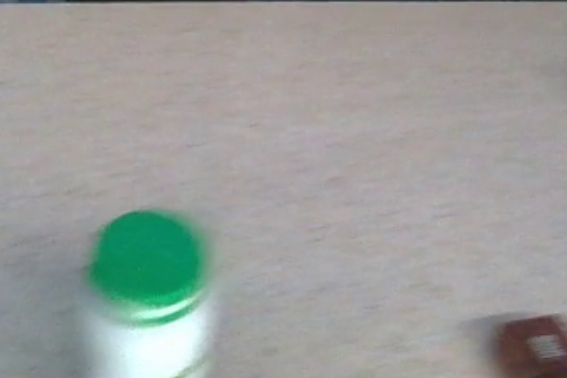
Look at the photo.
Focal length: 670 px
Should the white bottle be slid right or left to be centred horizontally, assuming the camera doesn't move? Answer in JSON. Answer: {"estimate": "right"}
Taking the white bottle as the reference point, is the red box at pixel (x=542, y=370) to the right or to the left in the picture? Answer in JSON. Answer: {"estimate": "right"}
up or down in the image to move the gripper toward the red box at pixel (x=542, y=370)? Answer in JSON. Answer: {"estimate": "down"}
